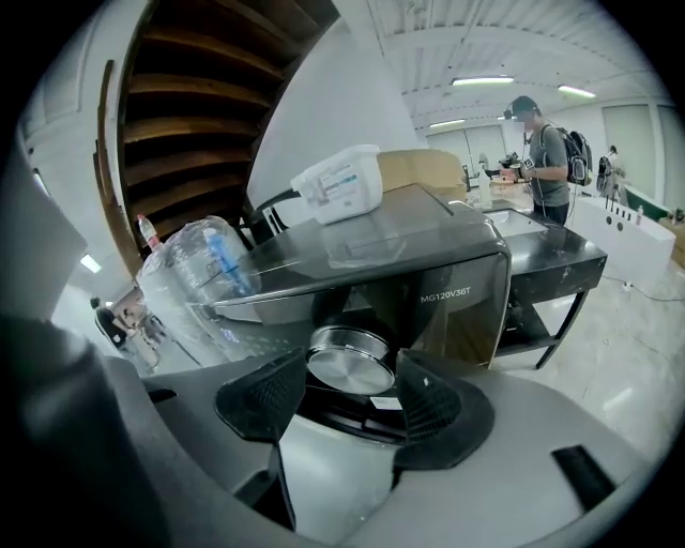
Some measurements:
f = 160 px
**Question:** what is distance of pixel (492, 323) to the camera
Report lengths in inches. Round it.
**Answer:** 3

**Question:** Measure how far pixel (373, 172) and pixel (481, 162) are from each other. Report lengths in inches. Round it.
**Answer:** 267

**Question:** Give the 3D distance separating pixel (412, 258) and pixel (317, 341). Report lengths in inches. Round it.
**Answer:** 3

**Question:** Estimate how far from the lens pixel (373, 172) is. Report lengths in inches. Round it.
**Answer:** 9

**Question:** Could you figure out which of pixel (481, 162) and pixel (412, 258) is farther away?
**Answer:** pixel (481, 162)

